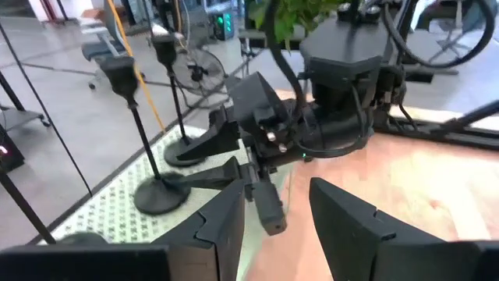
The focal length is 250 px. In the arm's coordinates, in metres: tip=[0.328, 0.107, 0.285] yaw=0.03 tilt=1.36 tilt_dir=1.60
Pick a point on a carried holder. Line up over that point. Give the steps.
Carried holder: pixel (160, 196)
Going straight down, the gripper lands: below the picture
Gap right in the picture ≈ -0.123 m
Gap up in the picture ≈ 0.138 m
Picture right, in the arm's axes = (cos(yaw), sin(yaw)) = (cos(0.03), sin(0.03)) = (1.000, 0.030)
Picture up, in the arm's axes = (-sin(yaw), cos(yaw)) = (-0.030, 1.000)
Move = gap right × picture right + gap up × picture up = -0.123 × (1.000, 0.030) + 0.138 × (-0.030, 1.000) = (-0.127, 0.134) m
Goal = tip + move = (0.328, 0.107) + (-0.127, 0.134) = (0.201, 0.241) m
Length of the move = √((-0.127)² + 0.134²) = 0.185 m
Lined up to begin with (within 0.02 m)? 0.185 ≥ 0.02, so no
